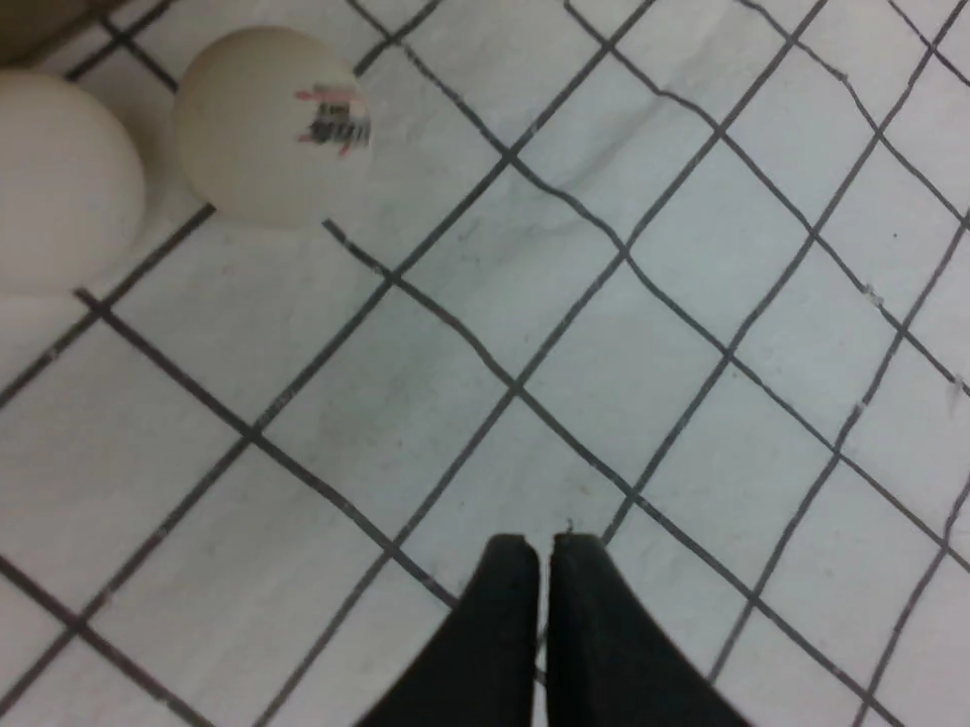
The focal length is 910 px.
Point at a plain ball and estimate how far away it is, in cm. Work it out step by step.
Position in the image: (21, 163)
Endpoints: (22, 71), (22, 292)
Size in pixels = 292 - 71 = 221 px
Physical size ≈ 4.0 cm
Depth = focal length · physical size / size in pixels = 910 · 4.0 / 221 = 16.5 cm
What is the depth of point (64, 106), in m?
0.166
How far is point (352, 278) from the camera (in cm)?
21.1
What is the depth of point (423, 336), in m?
0.213
